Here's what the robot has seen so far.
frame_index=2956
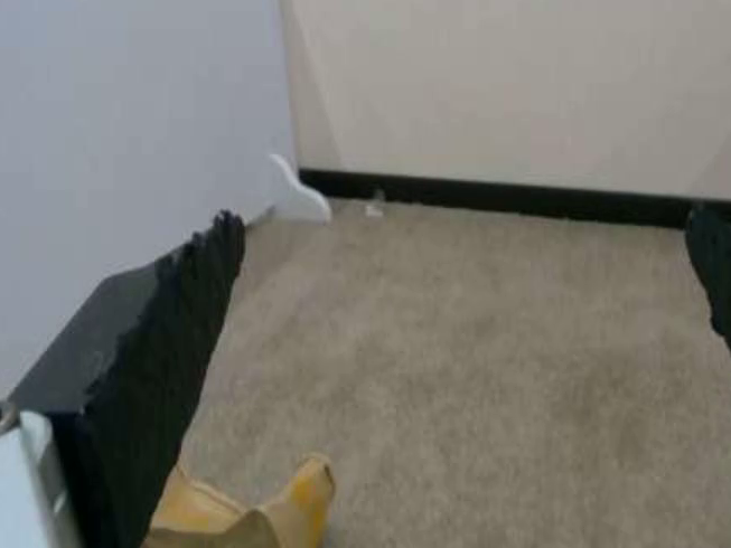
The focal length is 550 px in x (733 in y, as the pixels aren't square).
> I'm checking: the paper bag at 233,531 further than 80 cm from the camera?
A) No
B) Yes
A
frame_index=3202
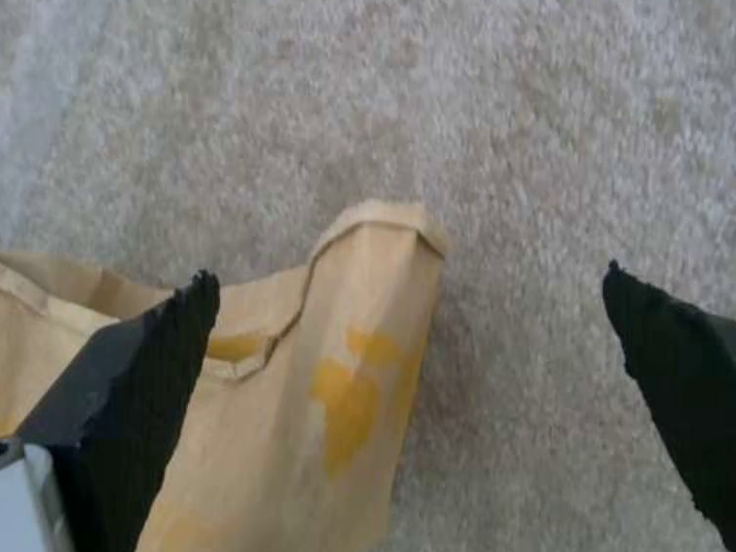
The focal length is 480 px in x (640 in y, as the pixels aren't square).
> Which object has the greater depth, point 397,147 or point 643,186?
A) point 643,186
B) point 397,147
B
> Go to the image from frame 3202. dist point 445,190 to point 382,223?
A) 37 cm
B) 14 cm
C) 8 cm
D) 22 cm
C
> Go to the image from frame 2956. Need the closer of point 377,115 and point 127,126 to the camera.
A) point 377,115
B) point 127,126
B
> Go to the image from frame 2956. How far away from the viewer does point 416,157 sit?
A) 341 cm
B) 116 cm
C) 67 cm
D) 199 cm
B
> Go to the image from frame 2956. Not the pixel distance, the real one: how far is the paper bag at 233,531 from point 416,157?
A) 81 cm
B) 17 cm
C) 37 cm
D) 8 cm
A
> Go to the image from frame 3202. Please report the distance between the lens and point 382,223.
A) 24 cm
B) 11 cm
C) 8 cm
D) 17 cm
B
